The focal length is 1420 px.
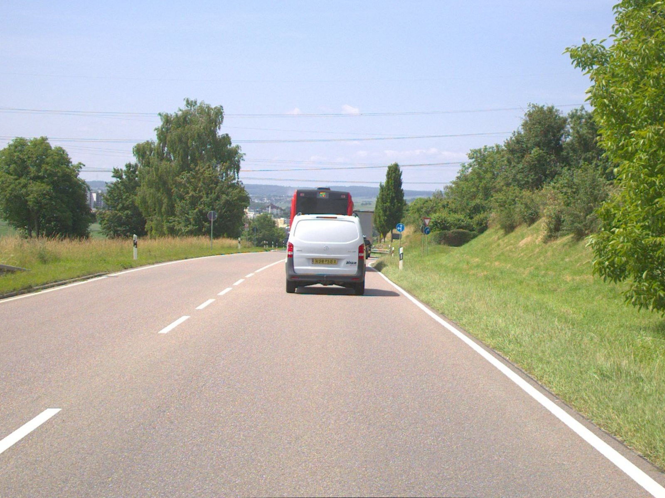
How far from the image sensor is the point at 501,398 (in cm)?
1284

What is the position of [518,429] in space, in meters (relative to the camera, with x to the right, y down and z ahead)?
(1.41, 1.37, 10.83)

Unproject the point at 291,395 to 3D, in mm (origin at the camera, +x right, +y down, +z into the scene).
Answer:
(-374, 1315, 12874)

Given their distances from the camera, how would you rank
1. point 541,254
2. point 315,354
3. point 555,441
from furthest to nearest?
1. point 541,254
2. point 315,354
3. point 555,441

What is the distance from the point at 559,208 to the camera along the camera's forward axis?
54.8m

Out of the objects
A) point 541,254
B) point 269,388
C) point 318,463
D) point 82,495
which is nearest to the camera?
point 82,495

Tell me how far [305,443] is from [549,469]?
1.87 m

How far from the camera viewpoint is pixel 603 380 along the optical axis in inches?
506

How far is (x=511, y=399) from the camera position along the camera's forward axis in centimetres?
1283

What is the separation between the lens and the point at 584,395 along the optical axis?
12.5 m

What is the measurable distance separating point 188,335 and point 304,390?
6.25m

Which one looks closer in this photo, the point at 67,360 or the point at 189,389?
the point at 189,389

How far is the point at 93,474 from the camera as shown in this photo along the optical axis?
8.65 m

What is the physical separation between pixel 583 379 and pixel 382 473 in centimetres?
476

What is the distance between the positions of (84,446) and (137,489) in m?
1.65

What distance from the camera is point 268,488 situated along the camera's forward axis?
8367mm

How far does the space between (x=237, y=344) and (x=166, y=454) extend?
861 cm

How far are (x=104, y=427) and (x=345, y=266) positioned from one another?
2180cm

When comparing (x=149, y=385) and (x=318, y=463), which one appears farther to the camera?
(x=149, y=385)

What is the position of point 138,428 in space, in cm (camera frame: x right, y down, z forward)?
(-144, 133, 1064)

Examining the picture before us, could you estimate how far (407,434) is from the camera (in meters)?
10.5

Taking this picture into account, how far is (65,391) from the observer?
42.0 feet

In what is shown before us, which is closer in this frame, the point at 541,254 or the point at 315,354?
the point at 315,354
